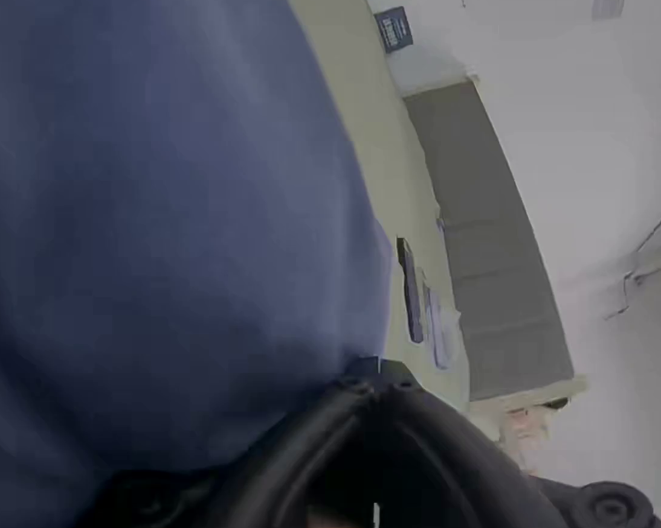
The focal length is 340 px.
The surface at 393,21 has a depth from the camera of 0.97 m.
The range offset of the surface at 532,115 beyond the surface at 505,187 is 0.46 m.
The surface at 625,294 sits 3.82 m from the camera.
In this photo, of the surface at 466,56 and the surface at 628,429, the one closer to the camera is the surface at 466,56.
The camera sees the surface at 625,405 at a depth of 3.17 m.
